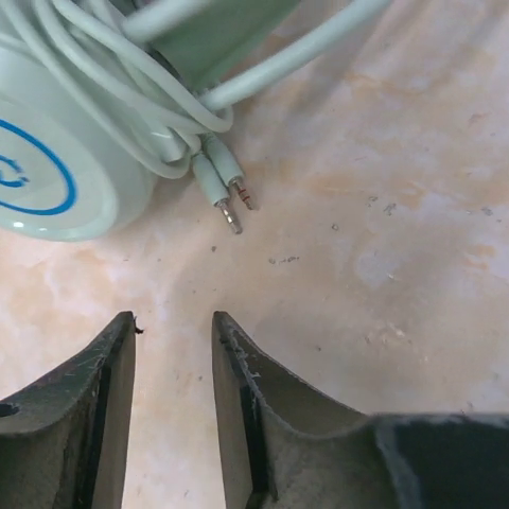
the white headphones distance from fingertips: 7.5 centimetres
